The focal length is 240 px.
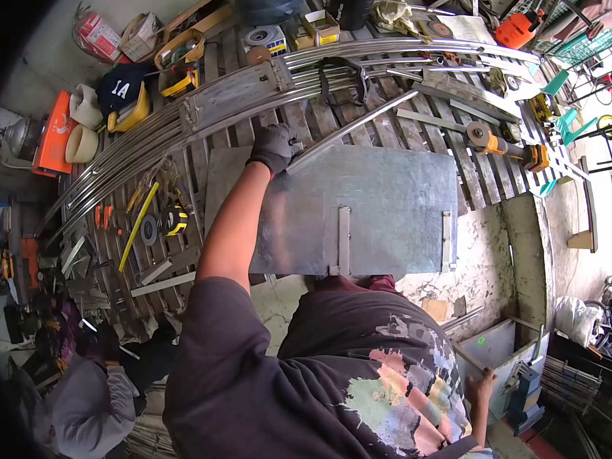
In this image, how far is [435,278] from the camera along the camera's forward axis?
4.652ft

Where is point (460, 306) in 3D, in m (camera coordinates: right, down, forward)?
(1.109, 0.561, 1.402)

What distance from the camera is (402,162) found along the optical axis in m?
0.60

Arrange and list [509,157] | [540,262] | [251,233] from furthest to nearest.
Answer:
[540,262] > [509,157] > [251,233]

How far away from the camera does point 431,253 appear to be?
59.1 cm

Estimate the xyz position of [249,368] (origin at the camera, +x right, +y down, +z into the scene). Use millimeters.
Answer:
(-60, 135, 202)

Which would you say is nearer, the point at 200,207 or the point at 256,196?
the point at 256,196

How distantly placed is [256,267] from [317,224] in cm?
19.9

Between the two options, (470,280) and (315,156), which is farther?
(470,280)

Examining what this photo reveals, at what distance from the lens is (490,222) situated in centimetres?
139.6

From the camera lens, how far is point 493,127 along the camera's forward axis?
57.6cm

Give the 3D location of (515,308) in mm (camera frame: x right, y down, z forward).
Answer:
(1738, 668, 1337)

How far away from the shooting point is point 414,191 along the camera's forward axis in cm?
59.6

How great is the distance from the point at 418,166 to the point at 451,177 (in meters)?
0.12

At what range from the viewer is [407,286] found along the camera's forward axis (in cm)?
142.1

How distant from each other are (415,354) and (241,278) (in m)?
0.31

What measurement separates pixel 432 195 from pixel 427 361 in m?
0.46

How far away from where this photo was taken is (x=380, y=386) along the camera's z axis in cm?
22.4

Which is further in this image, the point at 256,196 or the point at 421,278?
the point at 421,278

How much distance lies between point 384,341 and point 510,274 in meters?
1.87

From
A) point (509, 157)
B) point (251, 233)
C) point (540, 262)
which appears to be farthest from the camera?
point (540, 262)

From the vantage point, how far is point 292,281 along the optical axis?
4.791ft

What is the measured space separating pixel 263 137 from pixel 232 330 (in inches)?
17.11
